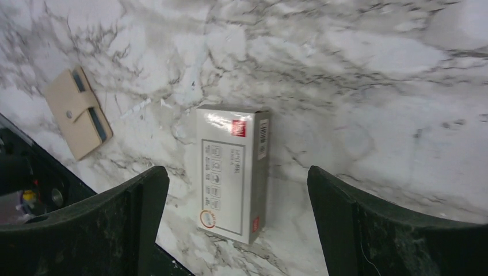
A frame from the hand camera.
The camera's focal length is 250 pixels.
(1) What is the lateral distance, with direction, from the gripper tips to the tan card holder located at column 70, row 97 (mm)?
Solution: Left by 214mm.
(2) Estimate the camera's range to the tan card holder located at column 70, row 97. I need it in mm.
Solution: 310mm.
